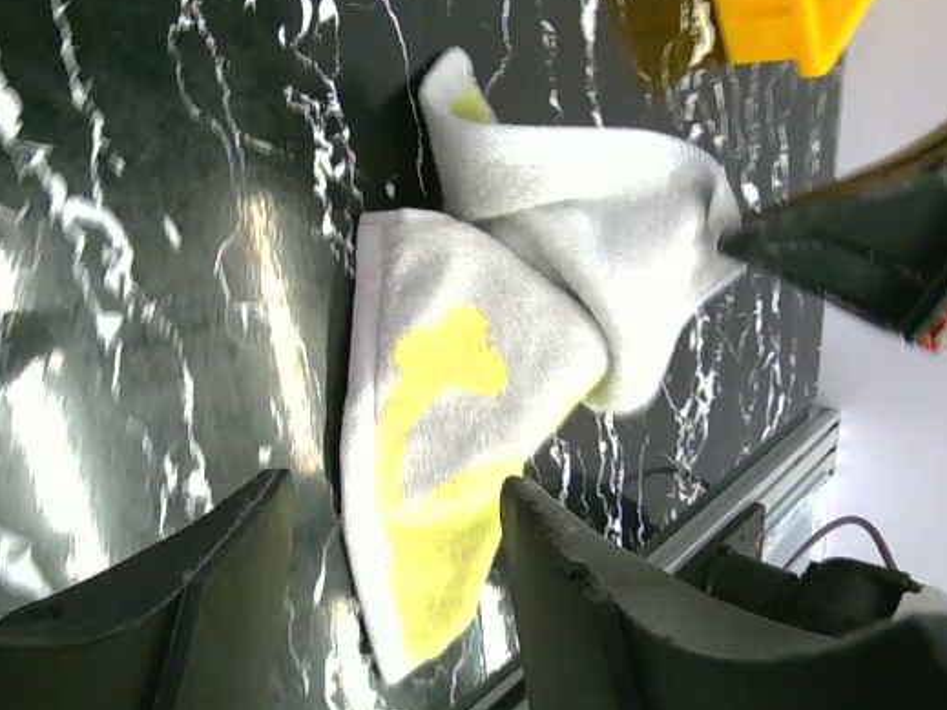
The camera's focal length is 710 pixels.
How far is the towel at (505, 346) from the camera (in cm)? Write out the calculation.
Actual span ≈ 26.1 cm
Endpoints: (372, 649), (602, 128)
Span in the image = √((602 - 372)² + (649 - 128)²) = 570 px
Distance from the camera = focal length × actual span / span in the image = 710 × 26.1 / 570 = 32.5 cm
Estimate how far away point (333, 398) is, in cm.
31.1
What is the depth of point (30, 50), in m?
0.210
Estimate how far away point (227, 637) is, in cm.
9.8
